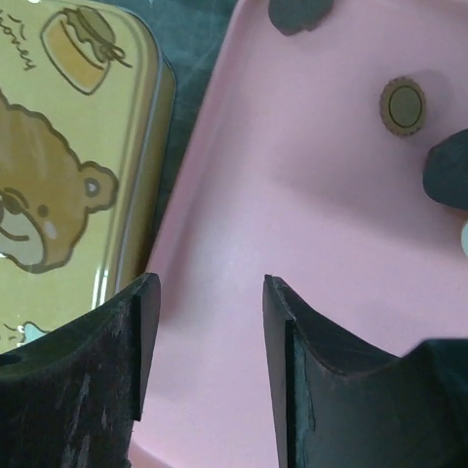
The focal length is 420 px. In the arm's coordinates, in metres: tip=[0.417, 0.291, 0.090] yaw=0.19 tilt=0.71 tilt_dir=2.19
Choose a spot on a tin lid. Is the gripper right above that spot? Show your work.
Tin lid: at (402, 97)
Where the gripper would land: (266, 236)
Offset right in the image ≈ 0.060 m
Offset up in the image ≈ 0.067 m
Image right, in the arm's axes = (cos(yaw), sin(yaw)) = (cos(0.19), sin(0.19)) = (0.982, 0.189)
Image up, in the arm's axes = (-sin(yaw), cos(yaw)) = (-0.189, 0.982)
Move = offset right * image right + offset up * image up = 0.060 * (0.982, 0.189) + 0.067 * (-0.189, 0.982) = (0.046, 0.077) m
New position = tip + move = (0.417, 0.291) + (0.046, 0.077) = (0.463, 0.368) m
Distance to move = sqrt(0.046^2 + 0.077^2) = 0.090 m
Lined up (within 0.02 m)? 0.090 >= 0.02, so no
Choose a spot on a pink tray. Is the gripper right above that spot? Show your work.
Pink tray: at (301, 205)
Where the gripper would land: (266, 236)
Offset right in the image ≈ 0.018 m
Offset up in the image ≈ 0.017 m
Image right, in the arm's axes = (cos(yaw), sin(yaw)) = (cos(0.19), sin(0.19)) = (0.982, 0.189)
Image up, in the arm's axes = (-sin(yaw), cos(yaw)) = (-0.189, 0.982)
Move = offset right * image right + offset up * image up = 0.018 * (0.982, 0.189) + 0.017 * (-0.189, 0.982) = (0.014, 0.020) m
New position = tip + move = (0.417, 0.291) + (0.014, 0.020) = (0.431, 0.311) m
Distance to move = sqrt(0.014^2 + 0.020^2) = 0.024 m
Lined up (within 0.02 m)? 0.024 >= 0.02, so no
